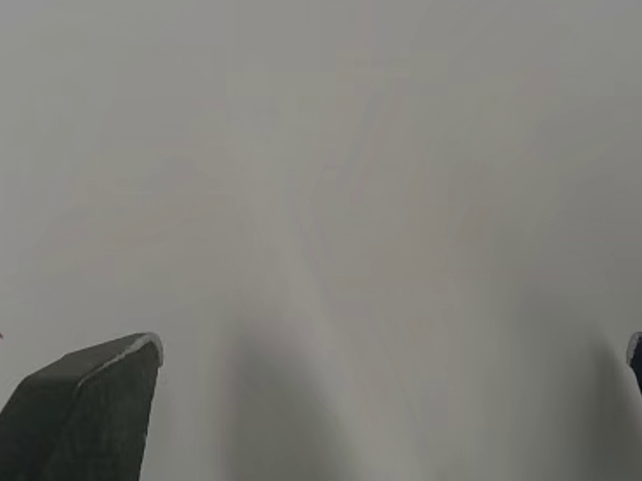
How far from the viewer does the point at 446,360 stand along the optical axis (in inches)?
4.65

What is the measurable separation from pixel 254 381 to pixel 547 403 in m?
0.05

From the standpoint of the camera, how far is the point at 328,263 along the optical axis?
0.13m

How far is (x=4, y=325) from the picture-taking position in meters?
0.14

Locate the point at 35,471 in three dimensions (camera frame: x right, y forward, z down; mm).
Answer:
(-26, 61, 21)

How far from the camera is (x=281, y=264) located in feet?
0.43

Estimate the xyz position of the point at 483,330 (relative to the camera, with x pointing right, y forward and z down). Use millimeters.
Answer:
(28, 118, 16)

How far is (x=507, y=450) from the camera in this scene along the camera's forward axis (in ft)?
0.36

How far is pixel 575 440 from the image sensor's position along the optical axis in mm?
108

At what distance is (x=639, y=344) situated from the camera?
9.9 centimetres

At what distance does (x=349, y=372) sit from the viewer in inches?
4.80

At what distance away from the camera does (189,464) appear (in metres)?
0.12

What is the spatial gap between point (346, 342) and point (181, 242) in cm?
4.0

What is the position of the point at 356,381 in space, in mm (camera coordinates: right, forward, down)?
(6, 121, 25)

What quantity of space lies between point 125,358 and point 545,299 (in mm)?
71

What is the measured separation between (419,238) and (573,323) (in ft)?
0.10
